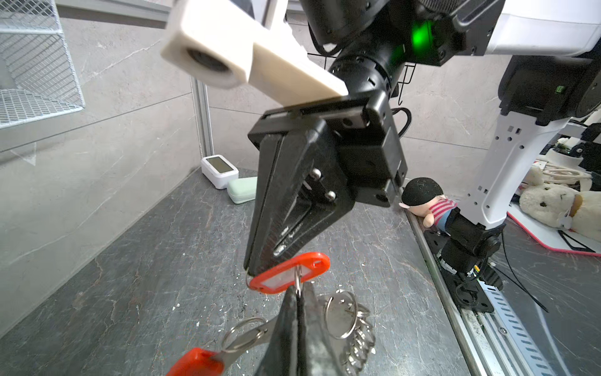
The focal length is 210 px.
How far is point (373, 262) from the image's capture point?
0.485 meters

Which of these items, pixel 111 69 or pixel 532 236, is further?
pixel 532 236

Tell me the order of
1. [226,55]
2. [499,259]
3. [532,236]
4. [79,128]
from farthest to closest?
[532,236] > [499,259] > [79,128] > [226,55]

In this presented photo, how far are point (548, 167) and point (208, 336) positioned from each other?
120.6 cm

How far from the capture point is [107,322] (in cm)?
33.6

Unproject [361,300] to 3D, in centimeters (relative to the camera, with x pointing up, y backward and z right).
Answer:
(-22.1, -40.7, 11.9)

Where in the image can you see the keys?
(290, 275)

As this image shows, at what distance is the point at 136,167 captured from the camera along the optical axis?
1.706 ft

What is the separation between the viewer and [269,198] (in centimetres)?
11.8

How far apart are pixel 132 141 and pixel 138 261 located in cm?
26.0

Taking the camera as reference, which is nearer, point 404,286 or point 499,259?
point 404,286

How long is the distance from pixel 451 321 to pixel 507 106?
0.365m

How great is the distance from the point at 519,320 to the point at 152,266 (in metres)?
0.723

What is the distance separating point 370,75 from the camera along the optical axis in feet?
0.497

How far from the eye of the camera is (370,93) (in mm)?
106

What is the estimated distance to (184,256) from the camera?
447 millimetres

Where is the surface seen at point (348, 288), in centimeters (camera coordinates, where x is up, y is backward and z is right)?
(-20.8, -42.4, 9.7)

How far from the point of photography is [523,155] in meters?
0.322
